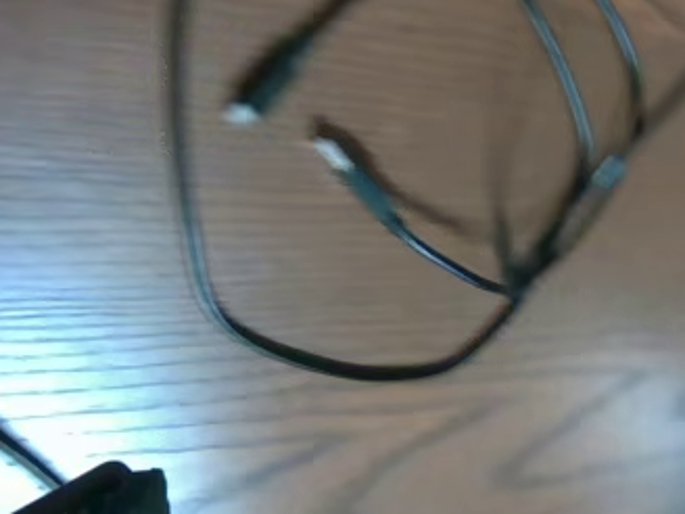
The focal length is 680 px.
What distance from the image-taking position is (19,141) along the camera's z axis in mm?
204

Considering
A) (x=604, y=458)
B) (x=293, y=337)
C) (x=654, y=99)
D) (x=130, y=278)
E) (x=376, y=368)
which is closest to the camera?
(x=130, y=278)

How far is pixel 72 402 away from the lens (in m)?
0.234

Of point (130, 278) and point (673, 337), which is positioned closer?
point (130, 278)

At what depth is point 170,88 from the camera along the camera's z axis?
8.49 inches

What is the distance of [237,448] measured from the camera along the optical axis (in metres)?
0.266

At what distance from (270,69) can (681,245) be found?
24.8 cm

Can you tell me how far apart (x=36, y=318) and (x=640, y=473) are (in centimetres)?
35.0

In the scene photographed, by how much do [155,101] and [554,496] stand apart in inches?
11.57

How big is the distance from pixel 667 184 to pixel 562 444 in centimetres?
15.0

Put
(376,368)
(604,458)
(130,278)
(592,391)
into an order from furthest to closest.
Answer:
(604,458), (592,391), (376,368), (130,278)

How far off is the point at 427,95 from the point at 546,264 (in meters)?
0.105

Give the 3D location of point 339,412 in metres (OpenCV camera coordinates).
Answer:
(0.000, 0.064, 0.282)

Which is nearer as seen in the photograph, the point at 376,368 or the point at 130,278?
the point at 130,278

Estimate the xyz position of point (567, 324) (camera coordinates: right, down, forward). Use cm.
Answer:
(11.2, 3.4, 32.7)

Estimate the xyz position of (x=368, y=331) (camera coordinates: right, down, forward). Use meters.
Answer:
(0.011, 0.030, 0.275)

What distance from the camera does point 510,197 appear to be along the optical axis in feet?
0.937

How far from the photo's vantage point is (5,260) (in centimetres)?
21.2

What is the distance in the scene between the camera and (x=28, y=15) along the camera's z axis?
195 millimetres

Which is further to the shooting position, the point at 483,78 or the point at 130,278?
the point at 483,78

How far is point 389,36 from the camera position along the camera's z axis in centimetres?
23.9

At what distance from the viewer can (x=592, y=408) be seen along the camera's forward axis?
357 mm

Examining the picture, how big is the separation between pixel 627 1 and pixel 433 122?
109mm
